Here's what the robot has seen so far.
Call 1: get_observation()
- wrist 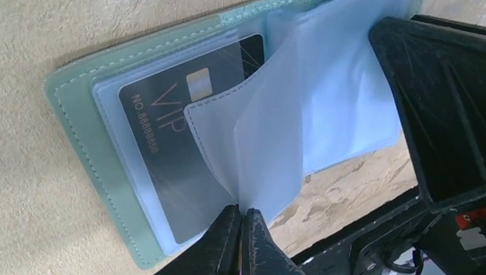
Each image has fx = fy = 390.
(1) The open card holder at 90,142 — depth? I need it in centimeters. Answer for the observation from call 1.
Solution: around 14 cm
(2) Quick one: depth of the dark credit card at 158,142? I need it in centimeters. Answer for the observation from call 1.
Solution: around 15 cm
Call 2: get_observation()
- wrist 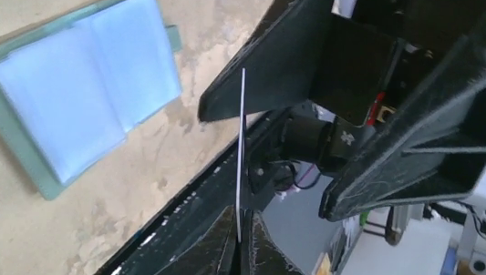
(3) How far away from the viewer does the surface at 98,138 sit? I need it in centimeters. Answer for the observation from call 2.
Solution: around 30 cm
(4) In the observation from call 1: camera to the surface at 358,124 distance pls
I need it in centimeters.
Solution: around 21 cm
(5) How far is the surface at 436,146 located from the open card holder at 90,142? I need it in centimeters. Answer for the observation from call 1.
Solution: around 13 cm
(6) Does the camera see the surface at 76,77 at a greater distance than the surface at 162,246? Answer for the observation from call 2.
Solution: no
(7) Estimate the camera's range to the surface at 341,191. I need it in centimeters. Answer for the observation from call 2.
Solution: around 13 cm
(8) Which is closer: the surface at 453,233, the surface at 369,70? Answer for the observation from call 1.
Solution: the surface at 369,70
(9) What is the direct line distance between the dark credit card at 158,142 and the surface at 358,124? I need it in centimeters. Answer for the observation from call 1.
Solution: around 11 cm
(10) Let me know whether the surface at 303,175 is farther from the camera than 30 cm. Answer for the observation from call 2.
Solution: yes
